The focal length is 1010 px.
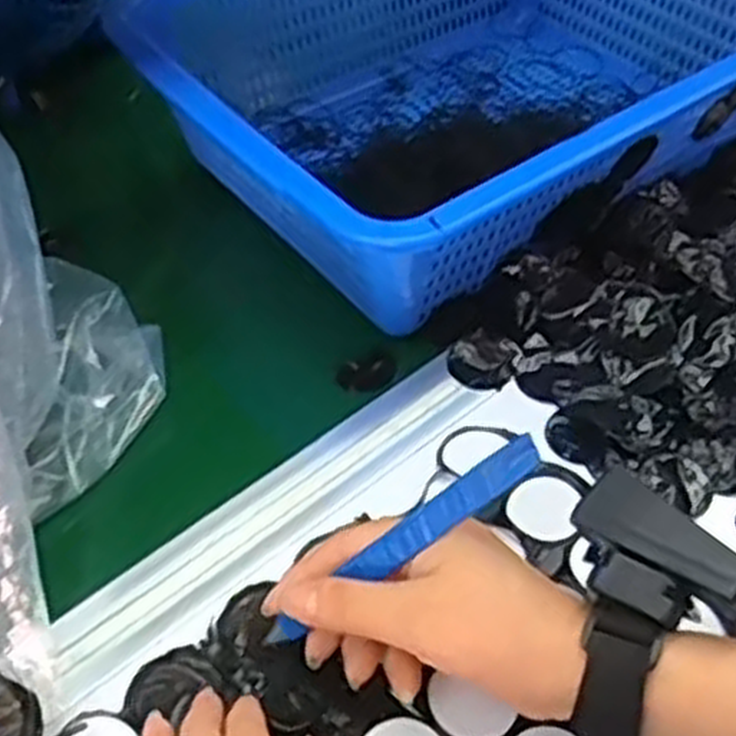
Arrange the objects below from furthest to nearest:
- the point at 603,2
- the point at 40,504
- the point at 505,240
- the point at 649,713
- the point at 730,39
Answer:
the point at 603,2 > the point at 730,39 > the point at 505,240 > the point at 40,504 > the point at 649,713

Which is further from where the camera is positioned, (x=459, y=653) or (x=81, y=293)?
(x=81, y=293)

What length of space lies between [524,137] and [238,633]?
15.61 inches

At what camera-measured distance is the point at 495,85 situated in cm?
73.1

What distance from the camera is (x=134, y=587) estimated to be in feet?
1.55

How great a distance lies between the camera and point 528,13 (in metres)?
0.77

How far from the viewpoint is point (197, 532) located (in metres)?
0.49

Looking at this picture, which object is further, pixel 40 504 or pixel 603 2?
pixel 603 2

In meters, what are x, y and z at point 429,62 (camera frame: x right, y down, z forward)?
(0.046, -0.230, 0.745)

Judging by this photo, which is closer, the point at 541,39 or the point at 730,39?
the point at 730,39

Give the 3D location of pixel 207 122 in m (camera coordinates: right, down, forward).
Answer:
(-0.084, -0.128, 0.519)

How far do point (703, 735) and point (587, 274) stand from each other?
283mm

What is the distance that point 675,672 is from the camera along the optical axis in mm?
362

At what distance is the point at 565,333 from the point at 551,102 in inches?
9.44

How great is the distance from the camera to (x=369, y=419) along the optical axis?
53.4 cm

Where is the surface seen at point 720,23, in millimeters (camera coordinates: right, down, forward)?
(238, -232, 660)

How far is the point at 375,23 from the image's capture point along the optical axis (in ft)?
2.42

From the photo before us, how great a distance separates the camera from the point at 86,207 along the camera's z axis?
2.406 feet

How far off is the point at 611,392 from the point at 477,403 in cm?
7.2

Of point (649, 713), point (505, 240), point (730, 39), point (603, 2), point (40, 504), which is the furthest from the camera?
point (603, 2)

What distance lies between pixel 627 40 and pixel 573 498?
389 millimetres

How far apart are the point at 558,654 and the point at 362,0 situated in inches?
20.52

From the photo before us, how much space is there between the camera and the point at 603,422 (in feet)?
1.70
